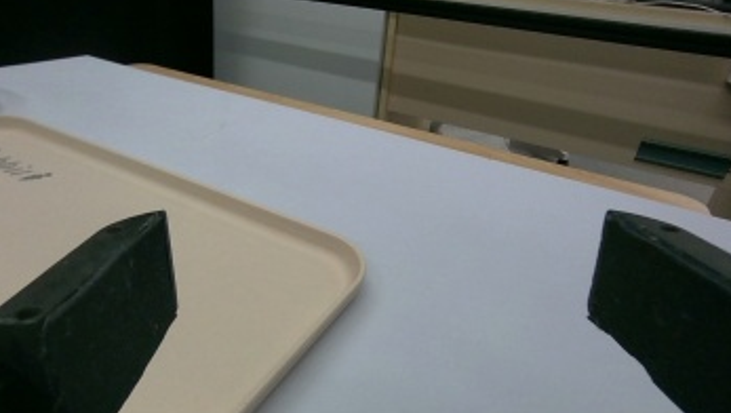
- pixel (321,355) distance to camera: 7.9 inches
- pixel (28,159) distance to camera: 13.2 inches
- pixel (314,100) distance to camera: 65.7 inches
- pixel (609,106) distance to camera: 50.0 inches
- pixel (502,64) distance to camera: 53.2 inches
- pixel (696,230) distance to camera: 13.9 inches
